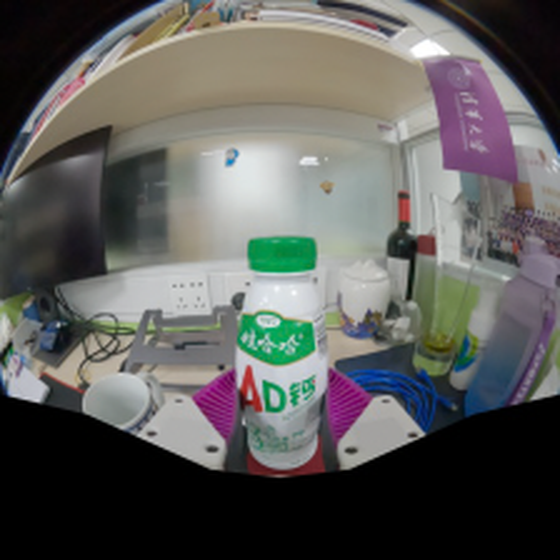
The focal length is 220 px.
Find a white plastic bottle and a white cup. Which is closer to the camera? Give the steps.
White plastic bottle: pixel (283, 356), depth ≈ 9.3 cm
White cup: pixel (123, 401), depth ≈ 13.6 cm
Comparison: 9.3 < 13.6
Answer: white plastic bottle
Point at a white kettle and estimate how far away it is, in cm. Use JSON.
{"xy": [363, 288], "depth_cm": 33.9}
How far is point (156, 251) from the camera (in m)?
0.40
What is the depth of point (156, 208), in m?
0.38
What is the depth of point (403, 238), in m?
0.37
